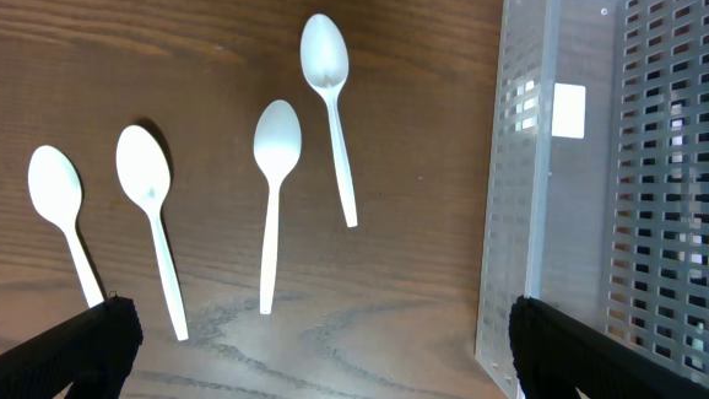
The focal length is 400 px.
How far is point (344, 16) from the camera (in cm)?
32.8
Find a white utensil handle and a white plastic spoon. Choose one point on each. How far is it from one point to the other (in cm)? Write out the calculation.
White utensil handle: at (173, 296), depth ≈ 30.9 cm
White plastic spoon: at (142, 167), depth ≈ 30.5 cm
Offset across the image ≈ 10.3 cm
Depth offset = 30.9 − 30.5 = 0.4 cm
Total distance = √(offset across the image² + depth offset²) = √(10.3² + 0.4²) = 10.3 cm
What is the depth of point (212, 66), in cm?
32.0
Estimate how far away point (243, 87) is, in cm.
32.1
